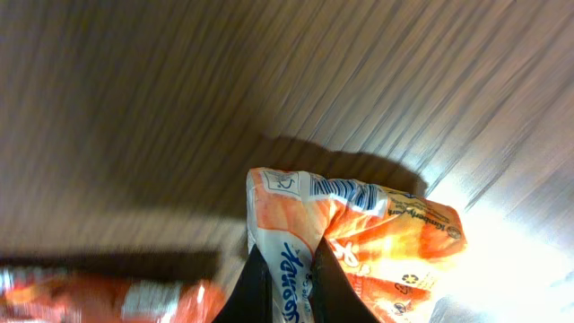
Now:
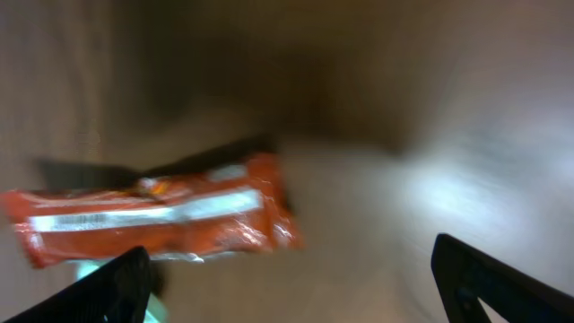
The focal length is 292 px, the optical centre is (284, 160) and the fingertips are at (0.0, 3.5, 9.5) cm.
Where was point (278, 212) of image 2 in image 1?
out of view
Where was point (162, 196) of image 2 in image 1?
[27, 308]
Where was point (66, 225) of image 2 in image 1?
out of view
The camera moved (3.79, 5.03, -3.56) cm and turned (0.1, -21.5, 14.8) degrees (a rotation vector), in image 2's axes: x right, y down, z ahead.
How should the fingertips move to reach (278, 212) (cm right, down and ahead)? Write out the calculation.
Same point in image 1: out of view, so can't triangulate
Depth by eye ≈ 14.9 cm
Right of the camera = (x - centre x) * depth / focal length = (278 - 284) * 14.9 / 292 = -0.3 cm
Down from the camera = (y - centre y) * depth / focal length = (212 - 160) * 14.9 / 292 = 2.7 cm
From the fingertips = (right, down, depth) - fingertips = (-0.3, 2.7, 14.9) - (0.0, 3.5, 9.5) = (-0.3, -0.8, 5.4) cm
Between the fingers? no
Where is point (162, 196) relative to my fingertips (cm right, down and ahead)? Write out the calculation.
Same point in image 1: (27, 308)
Lens distortion: small
With the camera's turn undone = (27, 308) rotated by (-0.1, 21.5, -14.8) degrees = (212, 318)
Shift in y = 318 - 196 = 122 px
Pixels from centre = 318 - 160 = 158 px
Depth = (focal length * move down - pixels from centre * move ahead) / shift = (292 * 5.03 - 158 * (-3.56)) / 122 = (1468.76 - (-562.48)) / 122 = 2031.24 / 122 = 16.6 cm
Right of the camera = (x - centre x) * depth / focal length = (162 - 284) * 16.6 / 292 = -6.9 cm
Down from the camera = (y - centre y) * depth / focal length = (196 - 160) * 16.6 / 292 = 2.0 cm
From the fingertips = (right, down, depth) - fingertips = (-6.9, 2.0, 16.6) - (0.0, 3.5, 9.5) = (-6.9, -1.5, 7.1) cm
Between the fingers? no
